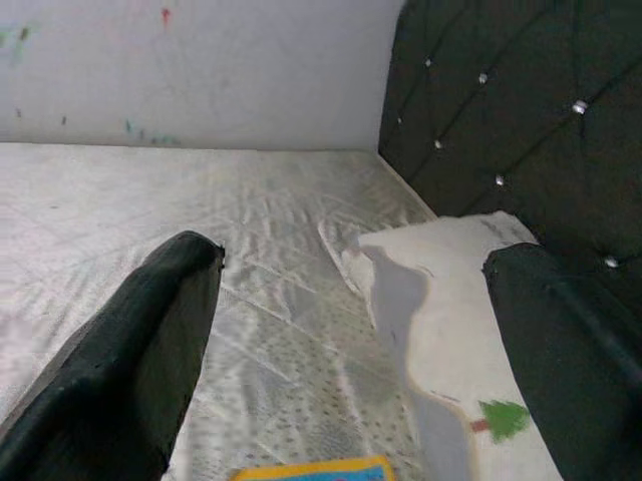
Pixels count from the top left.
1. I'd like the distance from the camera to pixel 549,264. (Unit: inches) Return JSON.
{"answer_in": 3}
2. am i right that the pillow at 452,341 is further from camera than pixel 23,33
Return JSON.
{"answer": false}
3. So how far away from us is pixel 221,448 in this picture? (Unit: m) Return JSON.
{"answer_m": 0.48}
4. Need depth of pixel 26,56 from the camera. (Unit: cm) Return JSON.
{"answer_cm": 120}
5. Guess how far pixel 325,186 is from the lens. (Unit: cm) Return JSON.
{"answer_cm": 117}
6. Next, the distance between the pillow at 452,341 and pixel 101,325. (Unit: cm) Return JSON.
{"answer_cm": 47}
